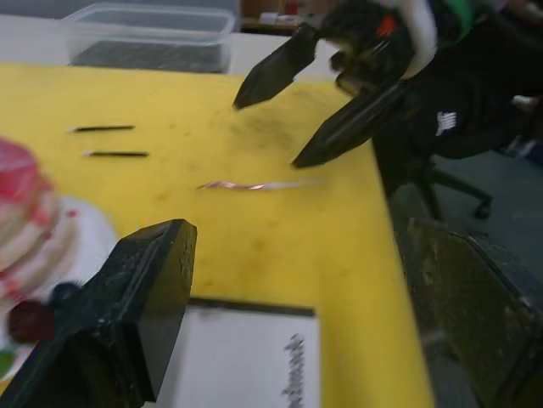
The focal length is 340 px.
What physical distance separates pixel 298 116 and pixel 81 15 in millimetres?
384

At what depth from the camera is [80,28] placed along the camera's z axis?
0.413 m

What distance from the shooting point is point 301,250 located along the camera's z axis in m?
0.199

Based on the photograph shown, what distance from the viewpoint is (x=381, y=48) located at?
18.8 centimetres

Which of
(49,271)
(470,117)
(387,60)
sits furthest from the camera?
(470,117)

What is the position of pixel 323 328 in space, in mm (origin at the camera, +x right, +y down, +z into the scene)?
(25, 60, 162)

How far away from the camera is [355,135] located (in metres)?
0.197

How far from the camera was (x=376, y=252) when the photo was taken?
20.1cm

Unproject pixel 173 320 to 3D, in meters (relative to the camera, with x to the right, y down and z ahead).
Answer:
(-0.022, 0.026, 0.076)

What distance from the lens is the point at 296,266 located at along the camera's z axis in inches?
7.46

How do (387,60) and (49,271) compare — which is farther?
(387,60)

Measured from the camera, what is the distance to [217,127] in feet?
0.971

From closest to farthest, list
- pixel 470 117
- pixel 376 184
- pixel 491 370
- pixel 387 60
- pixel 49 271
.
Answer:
pixel 491 370 → pixel 49 271 → pixel 387 60 → pixel 376 184 → pixel 470 117

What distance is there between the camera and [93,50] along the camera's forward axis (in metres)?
0.423

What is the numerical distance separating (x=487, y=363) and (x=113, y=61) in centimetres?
49.0

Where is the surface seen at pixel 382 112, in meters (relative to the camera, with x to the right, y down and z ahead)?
(0.064, -0.053, 0.196)

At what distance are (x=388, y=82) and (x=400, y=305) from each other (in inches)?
4.90

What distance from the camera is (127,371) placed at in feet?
0.202

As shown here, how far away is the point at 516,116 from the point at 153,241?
1.065 metres

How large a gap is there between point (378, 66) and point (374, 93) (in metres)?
0.015

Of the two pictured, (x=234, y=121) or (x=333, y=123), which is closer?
(x=333, y=123)

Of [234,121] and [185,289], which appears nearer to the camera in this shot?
[185,289]

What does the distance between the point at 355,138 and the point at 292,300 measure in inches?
3.95
